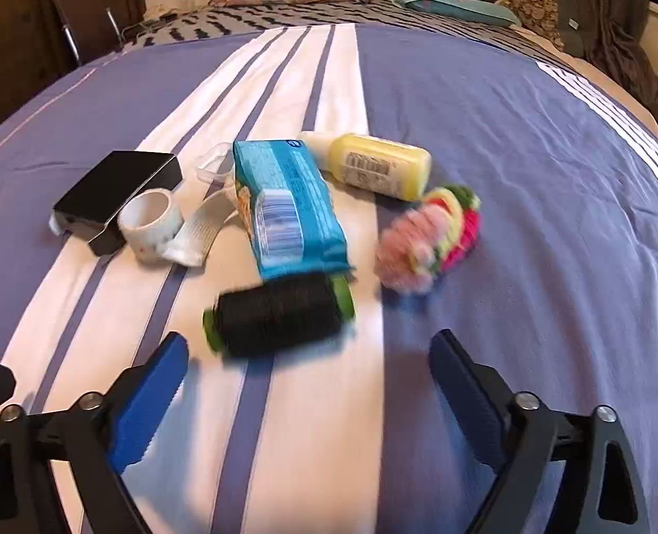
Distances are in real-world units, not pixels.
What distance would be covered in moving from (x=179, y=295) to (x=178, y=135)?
0.177m

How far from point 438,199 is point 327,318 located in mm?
82

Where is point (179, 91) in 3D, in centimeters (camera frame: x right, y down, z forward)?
(-18.1, -21.5, 32.3)

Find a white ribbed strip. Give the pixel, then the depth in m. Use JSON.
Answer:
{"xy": [197, 234], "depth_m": 0.158}

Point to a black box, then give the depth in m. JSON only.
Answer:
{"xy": [118, 193], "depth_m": 0.160}

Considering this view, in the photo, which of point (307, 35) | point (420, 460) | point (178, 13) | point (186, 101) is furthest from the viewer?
point (178, 13)

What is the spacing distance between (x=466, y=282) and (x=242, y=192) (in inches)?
4.59

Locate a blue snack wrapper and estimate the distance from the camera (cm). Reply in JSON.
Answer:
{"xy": [285, 208], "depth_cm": 13.9}

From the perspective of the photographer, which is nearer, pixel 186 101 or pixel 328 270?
pixel 328 270

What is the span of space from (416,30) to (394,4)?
65.3 centimetres

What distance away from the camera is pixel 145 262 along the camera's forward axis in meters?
0.155

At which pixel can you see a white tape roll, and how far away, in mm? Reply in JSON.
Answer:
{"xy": [149, 218], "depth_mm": 156}

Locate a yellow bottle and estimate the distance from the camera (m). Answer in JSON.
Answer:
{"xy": [380, 163], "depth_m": 0.167}

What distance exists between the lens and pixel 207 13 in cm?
93.7

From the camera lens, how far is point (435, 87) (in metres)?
0.313

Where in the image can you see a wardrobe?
[3,10]

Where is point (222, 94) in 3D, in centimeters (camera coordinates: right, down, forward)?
(-11.5, -18.9, 30.4)

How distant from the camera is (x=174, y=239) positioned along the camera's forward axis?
0.150m

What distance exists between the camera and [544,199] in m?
0.187

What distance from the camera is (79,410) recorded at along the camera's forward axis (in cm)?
5.8

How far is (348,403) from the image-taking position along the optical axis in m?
0.109

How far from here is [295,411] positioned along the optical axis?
0.107 metres

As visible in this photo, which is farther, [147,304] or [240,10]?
[240,10]
